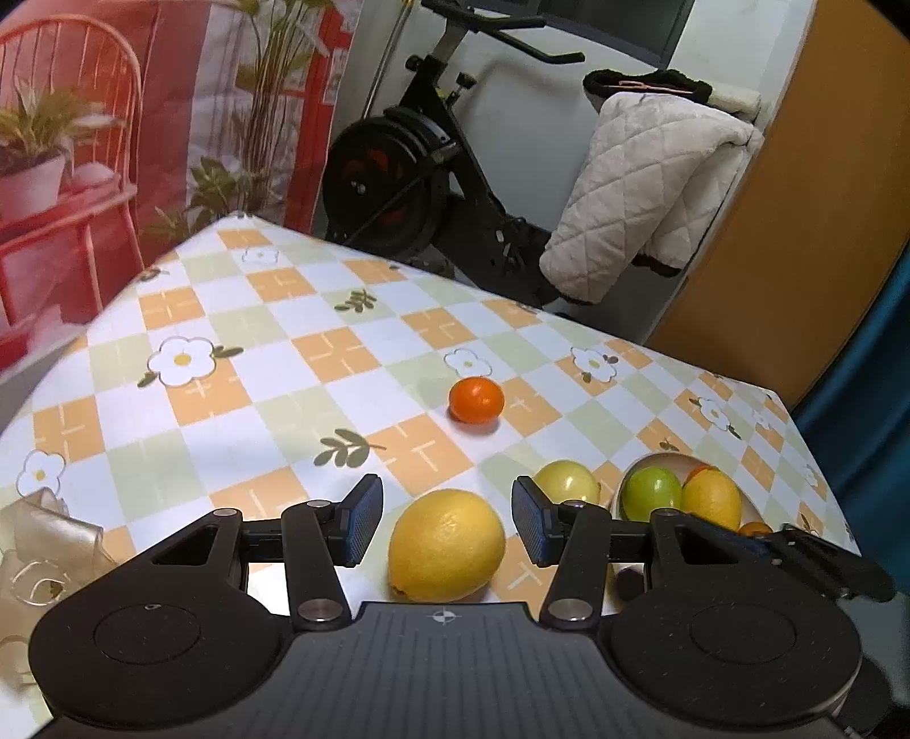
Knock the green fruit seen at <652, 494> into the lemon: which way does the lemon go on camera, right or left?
Left.
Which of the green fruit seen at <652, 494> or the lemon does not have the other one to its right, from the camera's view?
The green fruit.
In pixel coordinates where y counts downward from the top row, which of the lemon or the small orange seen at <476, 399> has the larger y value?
The lemon.
